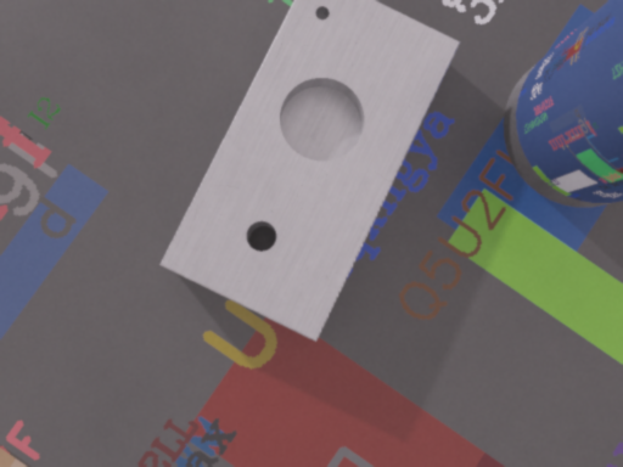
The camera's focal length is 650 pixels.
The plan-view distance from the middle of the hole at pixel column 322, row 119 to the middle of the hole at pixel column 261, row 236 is 5 cm.
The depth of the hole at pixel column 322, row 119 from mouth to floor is 1 cm.
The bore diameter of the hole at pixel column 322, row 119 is 3 cm.
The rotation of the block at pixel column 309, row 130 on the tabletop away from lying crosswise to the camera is 64°.
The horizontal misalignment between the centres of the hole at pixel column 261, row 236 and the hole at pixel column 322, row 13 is 9 cm.
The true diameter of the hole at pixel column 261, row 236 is 1 cm.
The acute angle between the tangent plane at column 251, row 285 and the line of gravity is 90°.
